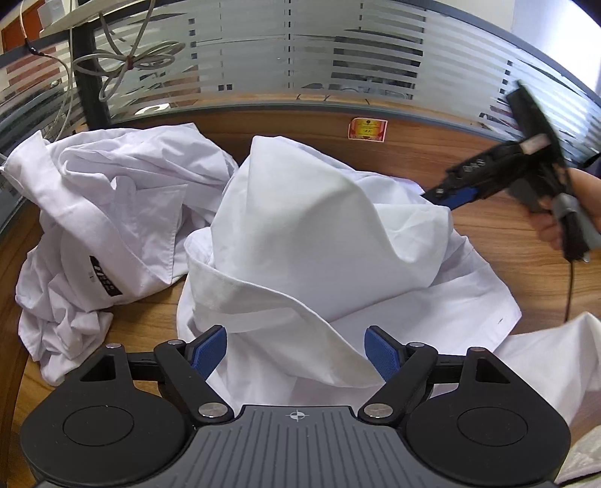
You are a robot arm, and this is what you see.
Of the spot at pixel [364, 82] and the spot at pixel [115, 149], the one in front from the camera's view is the spot at pixel [115, 149].
The red-and-yellow sticker seen at [368, 130] is at a depth of 40.9 cm.
The depth at the wooden table seen at [507, 263] is 37.4 cm.
By my estimate, the spot at pixel [265, 89] is 38.0 cm from the camera.
The image puts the spot at pixel [94, 85] at a depth of 31.2 cm.
The camera is separated from the spot at pixel [486, 239] by 40.9 cm.
